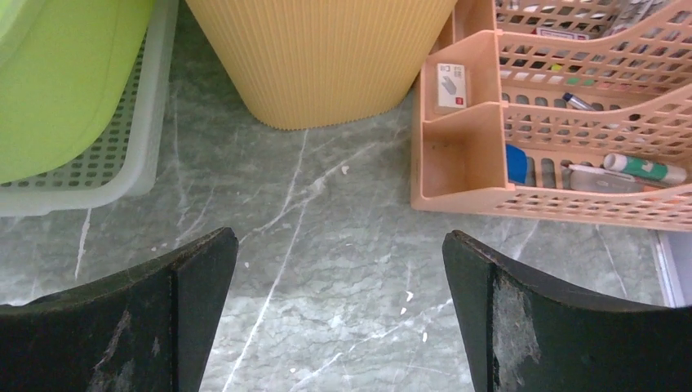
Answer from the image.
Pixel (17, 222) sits 13.7 inches from the camera.
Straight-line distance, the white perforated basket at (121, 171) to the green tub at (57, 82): 3.7 inches.
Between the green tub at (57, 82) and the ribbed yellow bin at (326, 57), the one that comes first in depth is the green tub.
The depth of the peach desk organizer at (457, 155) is 15.6 inches.
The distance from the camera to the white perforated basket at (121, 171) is 10.4 inches.
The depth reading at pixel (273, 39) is 9.5 inches.
